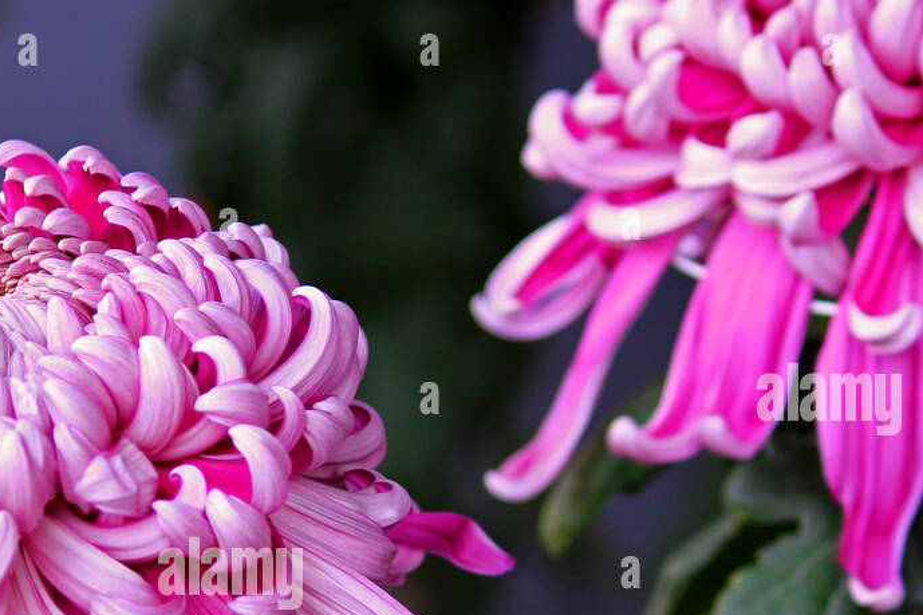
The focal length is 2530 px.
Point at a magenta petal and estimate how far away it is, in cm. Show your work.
Location: (919, 428)
Endpoints: (874, 608), (891, 180)
Apparent span = √((891 - 874)² + (608 - 180)²) = 428 px
True span ≈ 6.5 cm
Distance from the camera = focal length × true span / apparent span = 2530 × 6.5 / 428 = 38.4 cm
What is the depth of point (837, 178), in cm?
38.9
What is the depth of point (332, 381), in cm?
33.0
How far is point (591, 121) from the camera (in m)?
0.42
